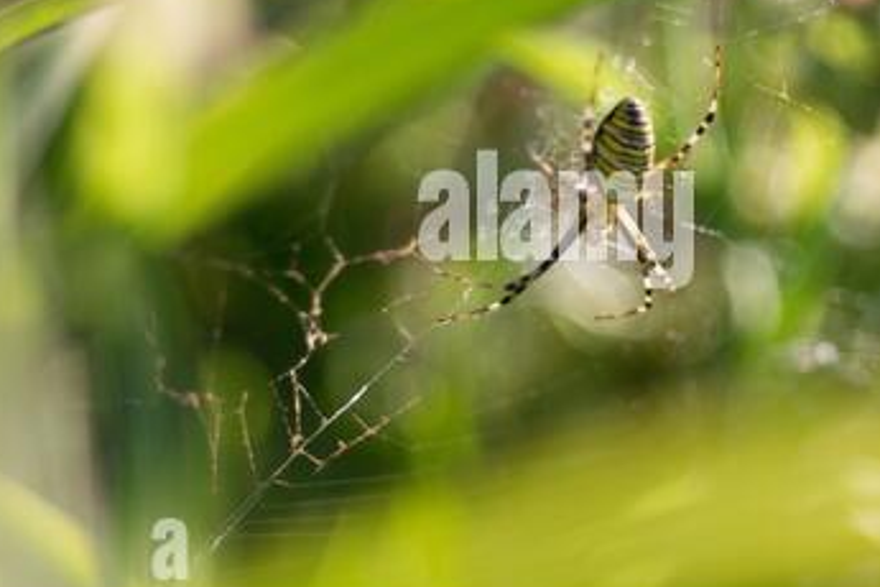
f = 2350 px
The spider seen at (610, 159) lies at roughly 27.3 cm from the camera.
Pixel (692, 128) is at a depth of 28.3 cm.
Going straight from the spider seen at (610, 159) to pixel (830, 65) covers 3.5 cm.
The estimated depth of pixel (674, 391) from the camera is 28.4 cm.
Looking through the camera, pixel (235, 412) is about 26.8 cm away.
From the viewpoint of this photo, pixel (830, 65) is 29.1 cm away.
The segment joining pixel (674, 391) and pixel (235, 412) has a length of 5.3 cm.
